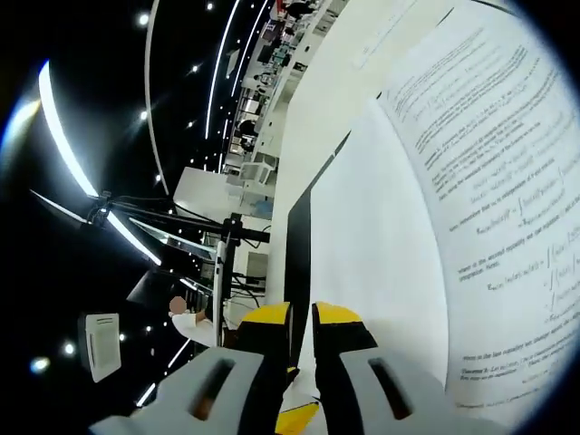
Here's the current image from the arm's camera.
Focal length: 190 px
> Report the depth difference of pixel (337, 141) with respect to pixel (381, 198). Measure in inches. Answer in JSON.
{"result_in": 4.4}
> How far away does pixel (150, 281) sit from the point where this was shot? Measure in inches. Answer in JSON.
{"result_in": 50.2}
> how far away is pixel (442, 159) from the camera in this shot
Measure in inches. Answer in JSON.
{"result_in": 3.5}
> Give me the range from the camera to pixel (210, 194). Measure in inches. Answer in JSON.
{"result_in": 155.9}
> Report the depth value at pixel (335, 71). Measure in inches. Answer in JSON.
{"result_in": 12.8}
